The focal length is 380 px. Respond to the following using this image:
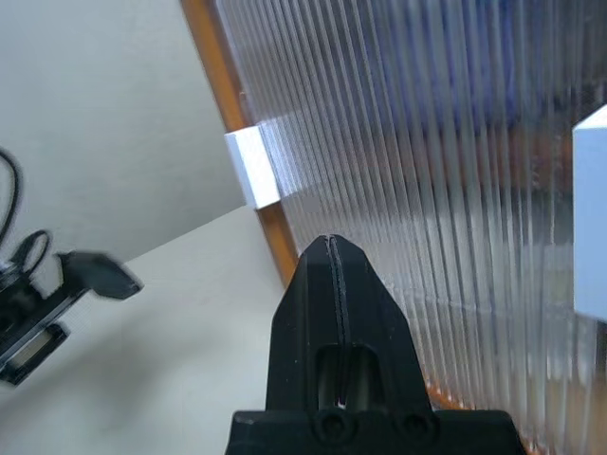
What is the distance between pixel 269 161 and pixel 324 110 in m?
0.080

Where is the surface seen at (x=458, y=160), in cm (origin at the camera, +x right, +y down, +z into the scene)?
(6.2, -2.5, 14.4)

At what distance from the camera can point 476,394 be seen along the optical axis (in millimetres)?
181

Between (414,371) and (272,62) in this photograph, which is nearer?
(414,371)

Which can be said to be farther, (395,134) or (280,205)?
(280,205)

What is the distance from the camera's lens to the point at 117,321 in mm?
402

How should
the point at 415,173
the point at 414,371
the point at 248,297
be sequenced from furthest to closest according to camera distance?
1. the point at 248,297
2. the point at 415,173
3. the point at 414,371

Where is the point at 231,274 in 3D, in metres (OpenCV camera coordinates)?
(-0.076, 0.055, 0.432)

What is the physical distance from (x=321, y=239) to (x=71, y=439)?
285 millimetres

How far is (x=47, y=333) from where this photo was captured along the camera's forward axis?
24.5 centimetres

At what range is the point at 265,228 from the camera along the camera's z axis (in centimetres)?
28.3

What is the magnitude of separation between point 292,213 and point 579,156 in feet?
0.639

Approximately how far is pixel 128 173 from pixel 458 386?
741 millimetres

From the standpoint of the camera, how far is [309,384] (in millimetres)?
64

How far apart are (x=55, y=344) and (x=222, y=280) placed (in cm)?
19.2

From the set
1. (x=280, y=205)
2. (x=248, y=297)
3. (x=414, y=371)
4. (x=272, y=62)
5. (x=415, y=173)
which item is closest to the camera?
(x=414, y=371)

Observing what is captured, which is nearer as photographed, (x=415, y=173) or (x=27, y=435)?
(x=415, y=173)

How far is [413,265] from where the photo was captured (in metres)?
0.181

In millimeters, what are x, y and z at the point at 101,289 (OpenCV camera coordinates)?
(-124, 40, 236)

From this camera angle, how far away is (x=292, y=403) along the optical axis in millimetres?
62

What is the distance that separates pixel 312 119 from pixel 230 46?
84 mm

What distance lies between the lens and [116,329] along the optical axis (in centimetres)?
38.8

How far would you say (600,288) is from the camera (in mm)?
91
